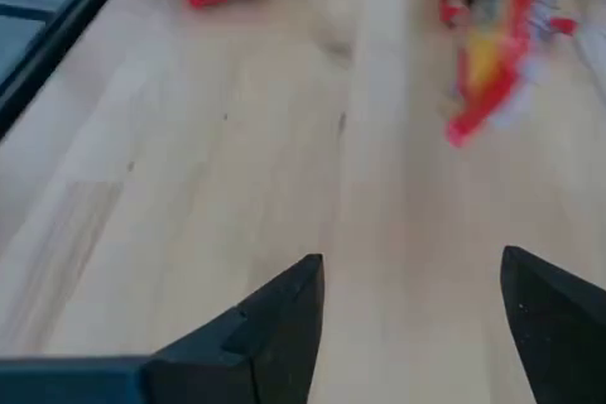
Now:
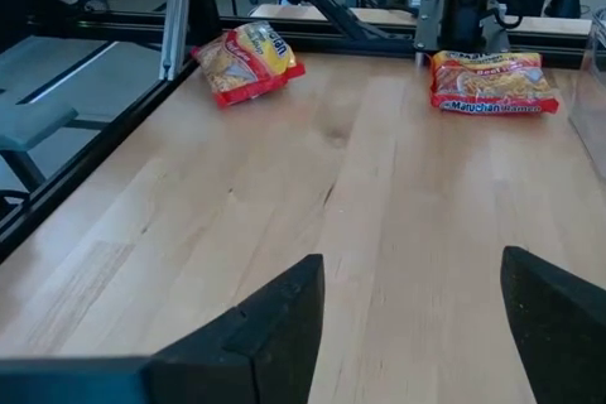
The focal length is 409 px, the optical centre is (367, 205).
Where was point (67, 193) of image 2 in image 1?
[15, 114]
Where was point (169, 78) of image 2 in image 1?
out of view
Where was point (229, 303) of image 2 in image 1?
[251, 253]
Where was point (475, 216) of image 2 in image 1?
[497, 154]
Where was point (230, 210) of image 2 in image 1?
[230, 141]
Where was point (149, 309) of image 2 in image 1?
[160, 262]
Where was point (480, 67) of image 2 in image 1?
out of view
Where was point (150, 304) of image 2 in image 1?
[160, 256]
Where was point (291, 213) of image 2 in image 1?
[301, 147]
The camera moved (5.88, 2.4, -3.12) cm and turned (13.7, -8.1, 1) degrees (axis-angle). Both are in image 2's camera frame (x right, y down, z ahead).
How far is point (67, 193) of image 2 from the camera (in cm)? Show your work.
Match in image 1: (15, 114)
Lens distortion: small
Without the rotation = (15, 114) rotated by (-13.7, 8.1, -1) degrees = (110, 222)
Disparity in x = 110 − 67 = 43 px
Pixels from centre = 110 − 367 = -257 px
Depth = (focal length × move right − pixels from centre × move ahead) / disparity = (409 × 5.88 − (-257) × (-3.12)) / 43 = (2404.92 − 801.84) / 43 = 1603.08 / 43 = 37.3 cm
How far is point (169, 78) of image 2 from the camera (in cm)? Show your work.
Match in image 1: out of view, so can't triangulate
Estimated depth ≈ 50.6 cm
